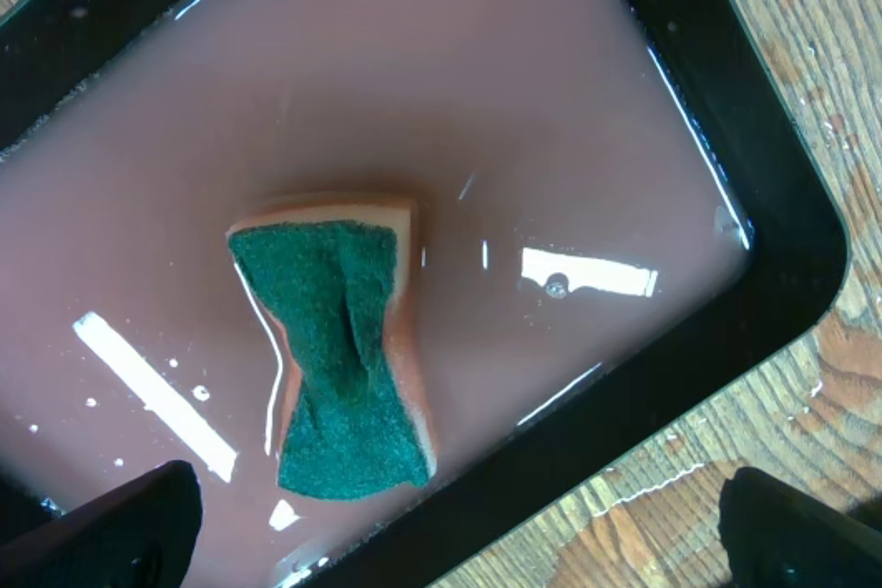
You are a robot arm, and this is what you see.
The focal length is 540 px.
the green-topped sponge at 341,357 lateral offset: 34 mm left
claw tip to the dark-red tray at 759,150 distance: 131 mm
